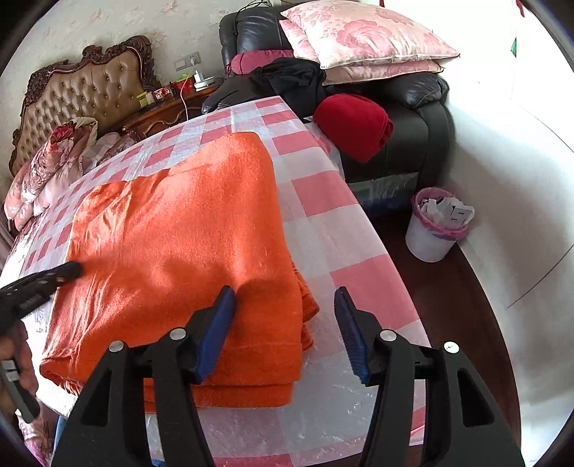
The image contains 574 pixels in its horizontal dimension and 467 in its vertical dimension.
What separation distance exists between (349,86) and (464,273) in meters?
0.87

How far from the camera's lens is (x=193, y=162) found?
7.61 inches

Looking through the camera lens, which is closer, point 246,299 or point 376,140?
point 246,299

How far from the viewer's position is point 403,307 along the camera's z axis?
0.13 meters

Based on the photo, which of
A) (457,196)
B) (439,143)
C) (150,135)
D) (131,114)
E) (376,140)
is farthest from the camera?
(131,114)

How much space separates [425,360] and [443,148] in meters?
0.85

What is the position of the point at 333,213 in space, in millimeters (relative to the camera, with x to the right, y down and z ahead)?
(38, -21, 184)

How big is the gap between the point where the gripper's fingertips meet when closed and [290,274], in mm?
20

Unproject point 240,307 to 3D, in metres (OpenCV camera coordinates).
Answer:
(-0.025, 0.035, 0.109)

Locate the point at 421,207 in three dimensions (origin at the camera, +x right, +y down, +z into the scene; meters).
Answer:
(0.474, -0.113, 0.684)

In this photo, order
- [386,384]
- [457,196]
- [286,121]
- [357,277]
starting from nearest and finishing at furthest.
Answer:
[386,384]
[357,277]
[286,121]
[457,196]

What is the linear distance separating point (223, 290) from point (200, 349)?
0.04 metres

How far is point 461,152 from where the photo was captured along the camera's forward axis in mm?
598

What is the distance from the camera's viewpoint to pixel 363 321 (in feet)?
0.28

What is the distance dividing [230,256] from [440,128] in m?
0.83

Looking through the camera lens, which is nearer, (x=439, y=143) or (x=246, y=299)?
(x=246, y=299)

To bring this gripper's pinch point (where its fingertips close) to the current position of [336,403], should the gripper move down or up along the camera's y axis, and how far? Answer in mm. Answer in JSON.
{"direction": "down", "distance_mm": 56}

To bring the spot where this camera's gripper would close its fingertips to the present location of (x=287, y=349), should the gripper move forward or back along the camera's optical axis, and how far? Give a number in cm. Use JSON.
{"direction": "back", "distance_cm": 3.3}

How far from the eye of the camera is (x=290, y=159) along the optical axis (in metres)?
0.24

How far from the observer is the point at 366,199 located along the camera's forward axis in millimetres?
765

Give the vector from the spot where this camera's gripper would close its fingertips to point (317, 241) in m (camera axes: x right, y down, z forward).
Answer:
(0.021, -0.034, 0.039)

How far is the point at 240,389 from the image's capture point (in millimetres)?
89

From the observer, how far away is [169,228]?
153 mm

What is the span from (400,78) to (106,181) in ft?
3.05

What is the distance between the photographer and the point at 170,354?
60mm

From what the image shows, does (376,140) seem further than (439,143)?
No

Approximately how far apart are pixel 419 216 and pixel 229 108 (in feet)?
2.18
